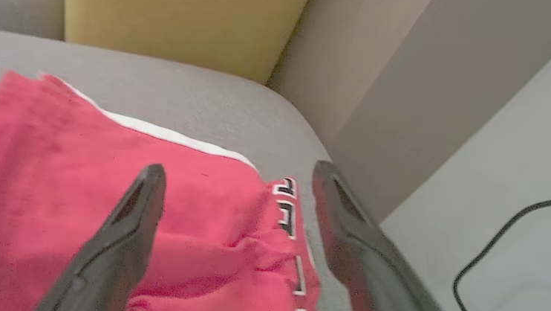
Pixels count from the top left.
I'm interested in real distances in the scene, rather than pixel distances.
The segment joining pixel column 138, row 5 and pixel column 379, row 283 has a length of 43.7 cm.
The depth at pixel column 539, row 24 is 44.7 cm.
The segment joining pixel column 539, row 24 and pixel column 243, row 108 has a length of 35.8 cm.
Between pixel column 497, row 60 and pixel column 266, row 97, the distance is 28.4 cm.
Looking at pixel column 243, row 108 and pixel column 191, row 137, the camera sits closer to pixel column 191, row 137.
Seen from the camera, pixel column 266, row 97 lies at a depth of 46.5 cm.
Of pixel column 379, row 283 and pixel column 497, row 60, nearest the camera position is pixel column 379, row 283.
